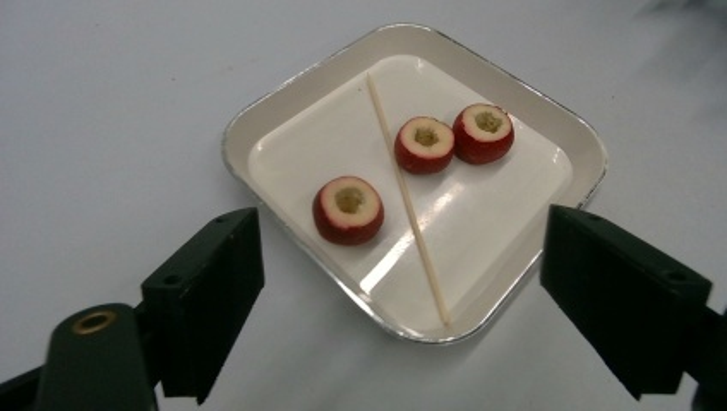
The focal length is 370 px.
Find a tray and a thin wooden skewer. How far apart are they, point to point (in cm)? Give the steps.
Tray: pixel (304, 139), depth: about 20.1 cm
Thin wooden skewer: pixel (443, 310), depth: about 15.7 cm
Gap in the image plane: about 10.4 cm
Depth gap = 20.1 - 15.7 = 4.4 cm
Straight-line distance = sqrt(gap in the image plane^2 + depth gap^2) = sqrt(10.4^2 + 4.4^2) = 11.3 cm
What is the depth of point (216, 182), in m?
0.19
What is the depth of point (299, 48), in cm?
24.1
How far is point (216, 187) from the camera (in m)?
0.19
